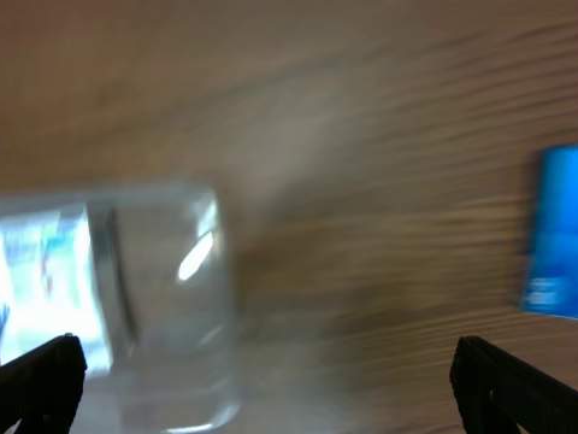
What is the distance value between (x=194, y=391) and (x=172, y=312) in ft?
0.208

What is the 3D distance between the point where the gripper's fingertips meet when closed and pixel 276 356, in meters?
0.214

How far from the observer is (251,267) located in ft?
0.959

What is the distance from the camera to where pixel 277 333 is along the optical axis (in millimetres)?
296

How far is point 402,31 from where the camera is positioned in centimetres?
28.3

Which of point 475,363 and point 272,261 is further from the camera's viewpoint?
point 272,261

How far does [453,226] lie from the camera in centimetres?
29.2

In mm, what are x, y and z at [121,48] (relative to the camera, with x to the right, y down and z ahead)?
(-125, -125, 281)

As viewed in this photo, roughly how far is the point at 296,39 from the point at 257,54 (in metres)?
0.031

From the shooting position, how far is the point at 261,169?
0.945 feet

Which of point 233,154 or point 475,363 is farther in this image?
point 233,154

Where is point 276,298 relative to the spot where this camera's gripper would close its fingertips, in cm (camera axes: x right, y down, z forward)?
(-0.3, 2.7, 19.9)

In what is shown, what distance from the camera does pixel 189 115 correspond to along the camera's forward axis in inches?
11.22

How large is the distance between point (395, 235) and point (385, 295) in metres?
0.045

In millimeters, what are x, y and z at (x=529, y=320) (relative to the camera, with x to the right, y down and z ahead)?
(176, 76, 297)

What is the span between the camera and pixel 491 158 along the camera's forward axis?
290 mm

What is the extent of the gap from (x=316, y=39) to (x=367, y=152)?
9.0 centimetres

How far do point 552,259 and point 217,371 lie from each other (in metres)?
0.247

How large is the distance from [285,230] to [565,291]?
190mm

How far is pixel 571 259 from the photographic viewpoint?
0.874 ft

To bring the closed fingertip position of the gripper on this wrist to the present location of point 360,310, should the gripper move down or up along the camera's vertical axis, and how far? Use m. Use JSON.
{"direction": "down", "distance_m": 0.035}

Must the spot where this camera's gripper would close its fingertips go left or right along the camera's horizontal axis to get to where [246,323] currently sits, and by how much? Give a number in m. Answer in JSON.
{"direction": "left", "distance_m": 0.026}

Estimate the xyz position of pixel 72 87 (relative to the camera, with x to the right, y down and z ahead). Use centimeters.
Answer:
(-16.3, -9.8, 28.2)

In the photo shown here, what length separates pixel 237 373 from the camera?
0.297 m
